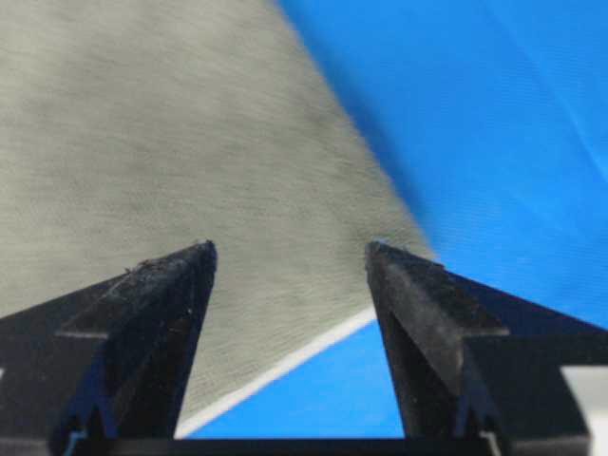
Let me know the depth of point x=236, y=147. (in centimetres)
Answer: That's 23 cm.
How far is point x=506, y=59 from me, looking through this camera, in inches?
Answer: Around 9 in.
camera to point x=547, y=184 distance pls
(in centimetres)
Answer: Approximately 23 cm.
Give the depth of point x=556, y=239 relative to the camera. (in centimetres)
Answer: Approximately 23 cm.
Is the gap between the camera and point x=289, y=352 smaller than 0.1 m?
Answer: No
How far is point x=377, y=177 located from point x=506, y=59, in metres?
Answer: ~0.07 m
